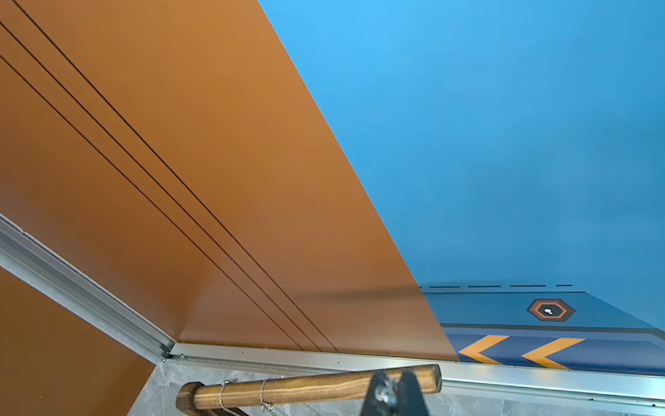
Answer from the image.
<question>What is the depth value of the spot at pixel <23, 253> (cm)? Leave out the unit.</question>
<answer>69.8</answer>
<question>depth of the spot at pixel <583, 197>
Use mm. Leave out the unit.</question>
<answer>275</answer>
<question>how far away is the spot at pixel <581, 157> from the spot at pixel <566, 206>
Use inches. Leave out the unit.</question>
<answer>1.9</answer>
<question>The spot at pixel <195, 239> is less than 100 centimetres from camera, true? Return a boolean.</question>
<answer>true</answer>
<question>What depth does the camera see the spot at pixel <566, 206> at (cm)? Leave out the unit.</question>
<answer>28.7</answer>
